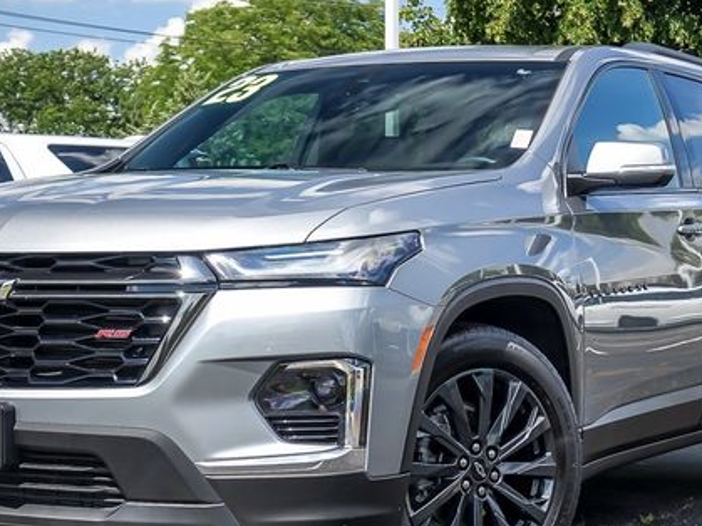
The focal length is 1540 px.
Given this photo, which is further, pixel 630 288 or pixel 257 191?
pixel 630 288

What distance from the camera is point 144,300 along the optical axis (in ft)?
13.4

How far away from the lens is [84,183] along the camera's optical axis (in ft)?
15.8

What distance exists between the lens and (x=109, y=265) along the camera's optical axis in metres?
4.14

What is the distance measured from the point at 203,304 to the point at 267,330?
0.60ft

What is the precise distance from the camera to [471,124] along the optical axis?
17.3ft

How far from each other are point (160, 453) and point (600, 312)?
1723mm

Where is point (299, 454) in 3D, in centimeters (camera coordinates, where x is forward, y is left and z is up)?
(409, 14, -51)

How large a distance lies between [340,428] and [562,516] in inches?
39.4

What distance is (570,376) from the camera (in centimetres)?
500

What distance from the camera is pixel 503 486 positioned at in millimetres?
4643

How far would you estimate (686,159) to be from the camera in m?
6.05

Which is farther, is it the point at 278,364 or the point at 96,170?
the point at 96,170

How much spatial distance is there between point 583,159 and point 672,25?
21.0 metres

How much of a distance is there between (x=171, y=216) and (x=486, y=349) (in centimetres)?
103

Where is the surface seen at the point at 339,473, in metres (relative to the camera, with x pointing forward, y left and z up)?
(4.10, 0.03, -0.56)

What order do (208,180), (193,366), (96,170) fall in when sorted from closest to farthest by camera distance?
(193,366) < (208,180) < (96,170)

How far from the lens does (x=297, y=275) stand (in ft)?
13.5

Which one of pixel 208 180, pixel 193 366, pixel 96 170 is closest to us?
pixel 193 366

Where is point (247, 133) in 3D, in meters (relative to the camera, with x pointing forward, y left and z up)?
(5.71, 0.38, 0.48)

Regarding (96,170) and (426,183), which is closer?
(426,183)

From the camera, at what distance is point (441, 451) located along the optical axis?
14.8 feet

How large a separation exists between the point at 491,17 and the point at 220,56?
1702 inches
